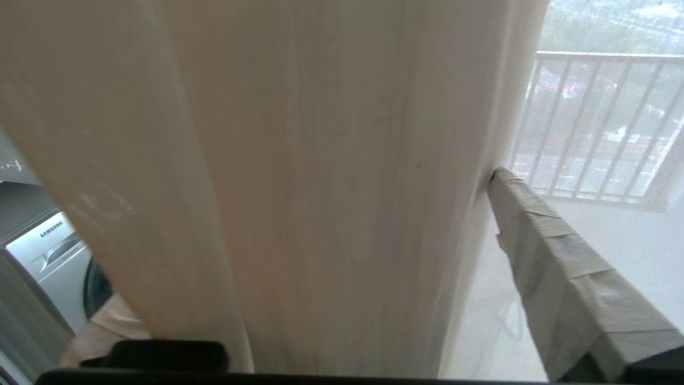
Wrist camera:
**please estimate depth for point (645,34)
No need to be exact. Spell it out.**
One hundred fifty-eight centimetres.

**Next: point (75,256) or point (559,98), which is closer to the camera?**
Point (75,256).

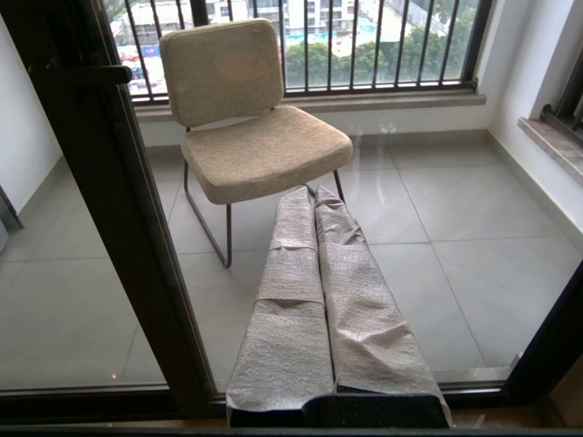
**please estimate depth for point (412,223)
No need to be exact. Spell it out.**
One hundred eighty-one centimetres.

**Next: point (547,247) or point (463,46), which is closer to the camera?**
Point (547,247).

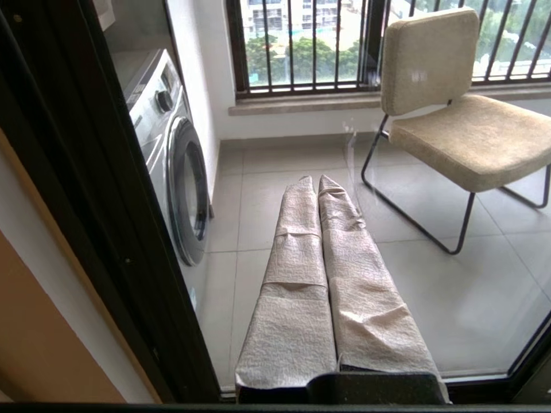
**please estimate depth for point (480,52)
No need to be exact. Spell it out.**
Two hundred five centimetres.

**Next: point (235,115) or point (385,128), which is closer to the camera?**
Point (385,128).

